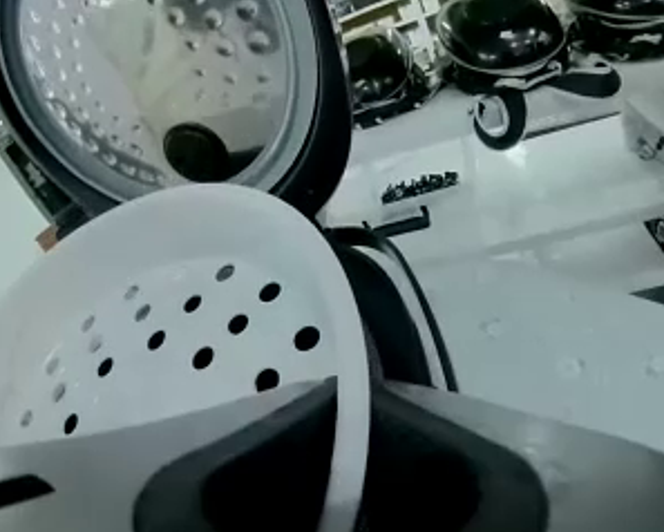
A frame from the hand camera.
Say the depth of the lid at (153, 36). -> About 15.9 cm
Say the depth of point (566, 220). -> About 88.4 cm
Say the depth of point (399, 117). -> About 89.4 cm
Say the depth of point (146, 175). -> About 23.8 cm
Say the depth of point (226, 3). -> About 14.1 cm
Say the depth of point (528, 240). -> About 91.4 cm
